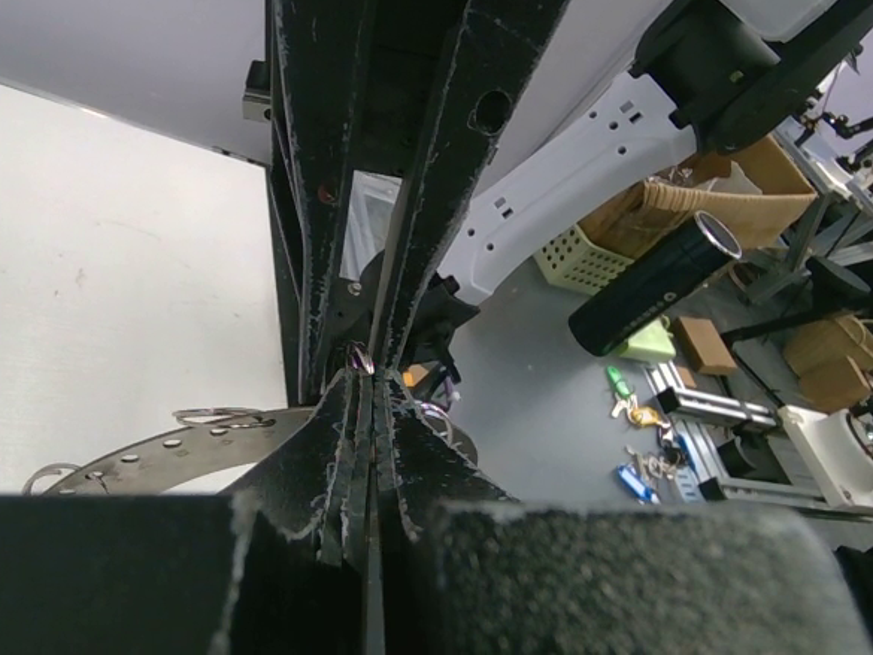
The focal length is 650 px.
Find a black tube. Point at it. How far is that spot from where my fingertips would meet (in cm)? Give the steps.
Where the fingertips would meet: at (372, 383), depth ~ 14.9 cm
Black tube: at (699, 248), depth ~ 70.9 cm
Ahead = object depth - fingertip depth = 70.9 - 14.9 = 56.0 cm
Right of the fingertips ~ 35.3 cm
Down from the fingertips ~ -7.9 cm
Distance = sqrt(ahead**2 + right**2 + down**2) = sqrt(56.0**2 + 35.3**2 + (-7.9)**2) = 66.7 cm
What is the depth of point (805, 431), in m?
0.926
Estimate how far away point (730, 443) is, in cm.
85.9
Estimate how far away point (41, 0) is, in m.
0.572
